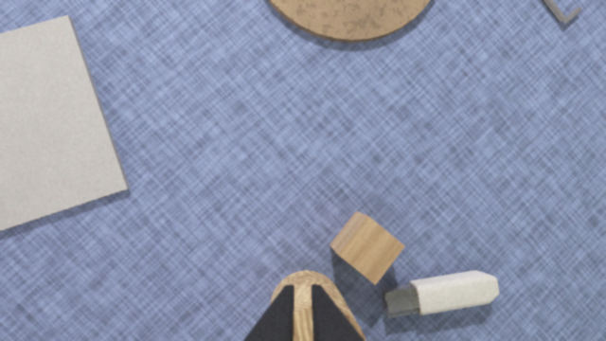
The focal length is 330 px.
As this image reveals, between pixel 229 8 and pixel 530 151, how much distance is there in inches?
6.58

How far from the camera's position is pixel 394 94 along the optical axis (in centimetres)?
16.3

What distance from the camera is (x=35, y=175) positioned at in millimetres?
144

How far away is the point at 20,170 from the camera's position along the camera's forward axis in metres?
0.144

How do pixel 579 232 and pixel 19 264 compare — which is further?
pixel 579 232

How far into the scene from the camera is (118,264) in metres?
0.149

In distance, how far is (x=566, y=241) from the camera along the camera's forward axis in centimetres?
16.9

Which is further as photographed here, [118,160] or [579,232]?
[579,232]

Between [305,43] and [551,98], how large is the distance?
131mm

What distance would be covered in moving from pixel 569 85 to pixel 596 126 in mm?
26

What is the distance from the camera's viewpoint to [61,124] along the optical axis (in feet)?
0.478

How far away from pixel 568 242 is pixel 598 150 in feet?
0.169

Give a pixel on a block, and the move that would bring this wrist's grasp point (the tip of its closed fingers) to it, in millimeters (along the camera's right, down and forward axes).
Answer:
(366,246), offset (27, 0, 50)

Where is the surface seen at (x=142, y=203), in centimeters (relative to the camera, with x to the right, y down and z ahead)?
(-7.4, 1.5, 15.1)

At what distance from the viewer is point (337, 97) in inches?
6.31

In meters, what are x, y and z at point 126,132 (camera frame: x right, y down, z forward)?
(-0.082, -0.018, 0.151)

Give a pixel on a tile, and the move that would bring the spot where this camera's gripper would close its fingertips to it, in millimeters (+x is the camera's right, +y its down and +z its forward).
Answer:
(51,126), offset (-112, -52, 57)

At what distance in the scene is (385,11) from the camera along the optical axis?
0.160 m

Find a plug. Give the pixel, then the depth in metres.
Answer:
(439, 294), 0.150 metres
